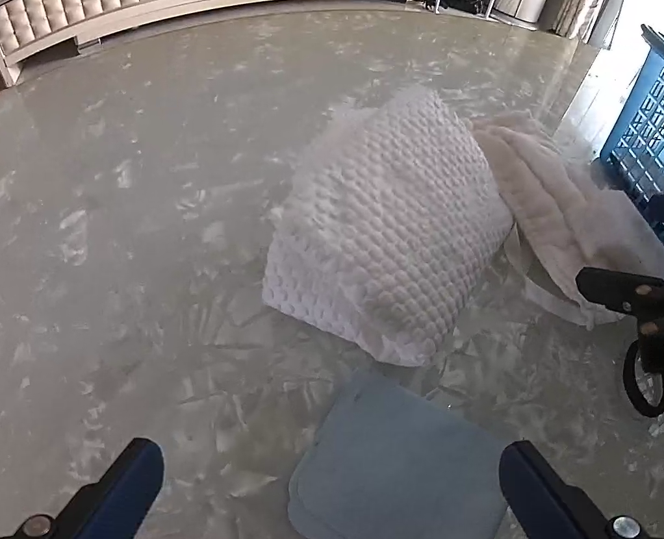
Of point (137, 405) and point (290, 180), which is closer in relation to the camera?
point (137, 405)

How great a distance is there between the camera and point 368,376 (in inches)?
6.43

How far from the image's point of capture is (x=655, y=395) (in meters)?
0.170

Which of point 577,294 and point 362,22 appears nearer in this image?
point 577,294

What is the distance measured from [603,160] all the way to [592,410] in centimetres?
22.0

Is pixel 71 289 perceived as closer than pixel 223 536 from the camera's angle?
No

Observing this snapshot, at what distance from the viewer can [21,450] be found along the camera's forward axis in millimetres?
125

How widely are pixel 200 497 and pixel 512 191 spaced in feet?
0.718

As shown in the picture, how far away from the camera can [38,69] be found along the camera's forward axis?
3.357 ft

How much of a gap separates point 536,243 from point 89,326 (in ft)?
0.760

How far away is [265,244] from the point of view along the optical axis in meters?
0.193

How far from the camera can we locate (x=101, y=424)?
0.456ft

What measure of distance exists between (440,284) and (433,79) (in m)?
0.223

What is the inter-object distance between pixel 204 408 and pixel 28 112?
0.303m

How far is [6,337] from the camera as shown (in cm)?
15.2

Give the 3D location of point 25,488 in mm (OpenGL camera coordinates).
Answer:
(-137, -90, -117)

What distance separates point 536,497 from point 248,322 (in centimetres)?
13.3

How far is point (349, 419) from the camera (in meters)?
0.153

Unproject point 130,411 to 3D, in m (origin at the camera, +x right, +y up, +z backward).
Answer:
(-0.085, -0.057, -0.144)

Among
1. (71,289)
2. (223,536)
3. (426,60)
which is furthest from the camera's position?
(426,60)

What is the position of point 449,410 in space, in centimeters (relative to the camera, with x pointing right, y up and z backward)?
(5.1, -6.0, -15.8)

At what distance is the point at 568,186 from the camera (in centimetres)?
20.8

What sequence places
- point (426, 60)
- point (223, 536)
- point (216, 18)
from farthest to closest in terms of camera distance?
1. point (216, 18)
2. point (426, 60)
3. point (223, 536)
